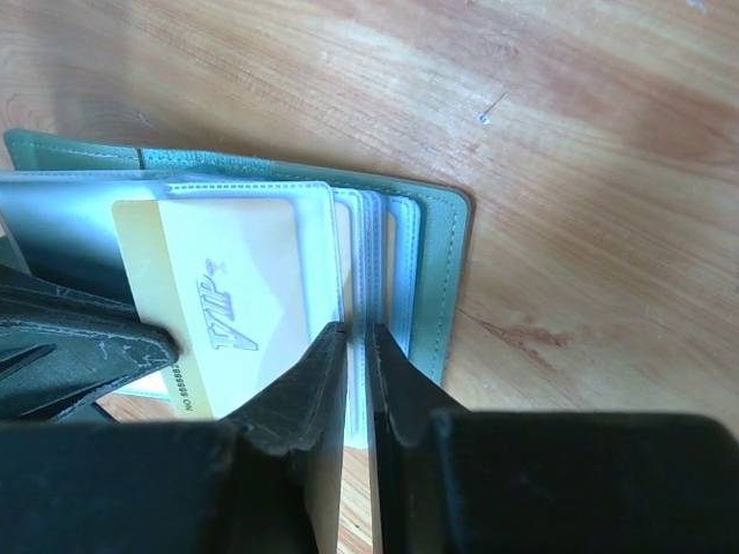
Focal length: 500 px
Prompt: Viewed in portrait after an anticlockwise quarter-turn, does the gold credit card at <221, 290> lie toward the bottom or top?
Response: bottom

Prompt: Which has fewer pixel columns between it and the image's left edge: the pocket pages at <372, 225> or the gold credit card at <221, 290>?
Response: the gold credit card

